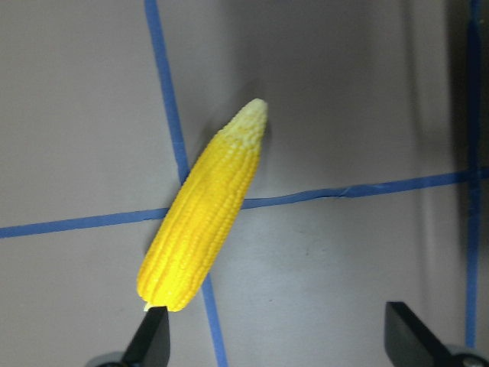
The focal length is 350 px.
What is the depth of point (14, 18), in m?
0.27
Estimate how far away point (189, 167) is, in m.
0.30
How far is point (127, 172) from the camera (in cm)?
30.5
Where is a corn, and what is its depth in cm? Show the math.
Location: (189, 240)
Edge pixels: (179, 191), (233, 219)
Span in pixels = √((233 - 179)² + (219 - 191)²) = 61 px
Actual span ≈ 4.8 cm
Depth = focal length · actual span / span in pixels = 350 · 4.8 / 61 = 27.5 cm
